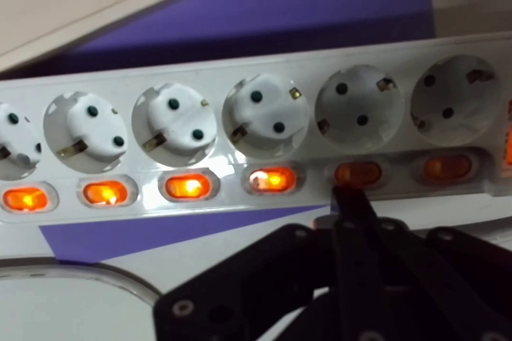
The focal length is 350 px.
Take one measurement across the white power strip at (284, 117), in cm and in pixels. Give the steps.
Physical size ≈ 7.2 cm
Opposite edges: (279, 55), (292, 206)
Apparent size = √((292 - 279)² + (206 - 55)²) = 152 px
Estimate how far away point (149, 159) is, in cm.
16.5
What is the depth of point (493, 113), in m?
0.156
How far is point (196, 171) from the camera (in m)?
0.168
